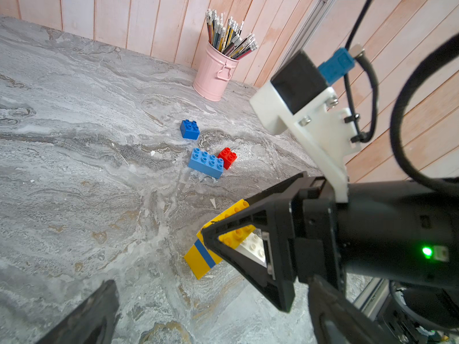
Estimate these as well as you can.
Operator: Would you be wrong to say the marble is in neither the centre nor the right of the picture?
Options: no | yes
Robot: no
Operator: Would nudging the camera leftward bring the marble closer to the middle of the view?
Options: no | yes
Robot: yes
